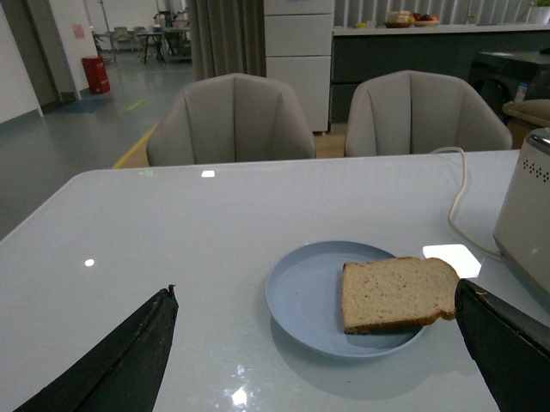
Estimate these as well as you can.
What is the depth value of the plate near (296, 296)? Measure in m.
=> About 0.444 m
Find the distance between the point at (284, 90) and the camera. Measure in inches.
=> About 39.3 in
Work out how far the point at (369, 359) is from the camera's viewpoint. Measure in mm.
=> About 345 mm
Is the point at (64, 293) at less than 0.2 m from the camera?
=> No
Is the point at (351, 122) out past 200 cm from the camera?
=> No
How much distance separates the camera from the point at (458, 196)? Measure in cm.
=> About 66.4 cm
